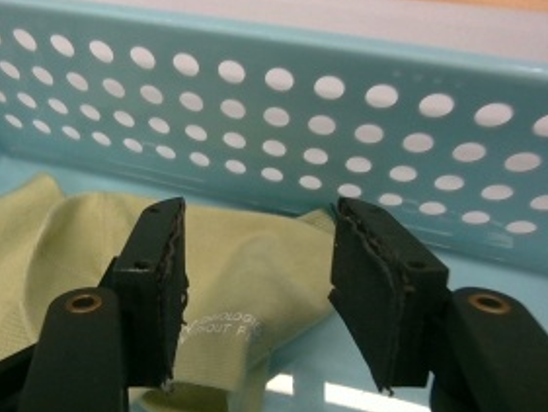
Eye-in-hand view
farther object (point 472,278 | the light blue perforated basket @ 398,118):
point 472,278
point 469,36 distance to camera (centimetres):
25.0
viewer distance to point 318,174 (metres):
0.159
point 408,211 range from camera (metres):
0.164
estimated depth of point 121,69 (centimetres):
13.9
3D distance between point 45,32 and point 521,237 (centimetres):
17.9
